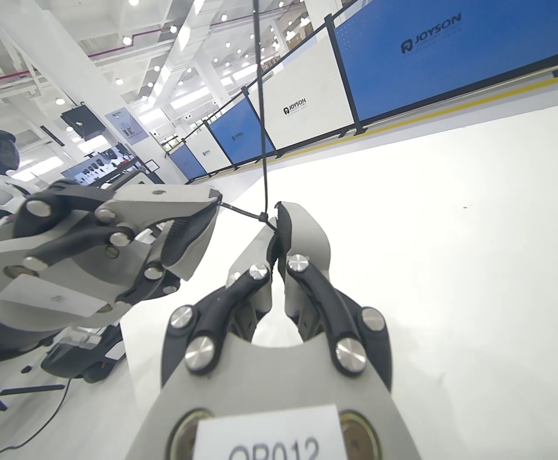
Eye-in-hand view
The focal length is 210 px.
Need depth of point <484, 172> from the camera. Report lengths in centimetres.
24.6 centimetres
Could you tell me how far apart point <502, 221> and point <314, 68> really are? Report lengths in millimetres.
2536 millimetres
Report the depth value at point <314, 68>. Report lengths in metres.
2.125 metres
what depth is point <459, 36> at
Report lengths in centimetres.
142.6 centimetres
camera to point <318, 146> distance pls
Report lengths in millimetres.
2581 millimetres
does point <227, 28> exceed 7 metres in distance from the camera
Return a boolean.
false
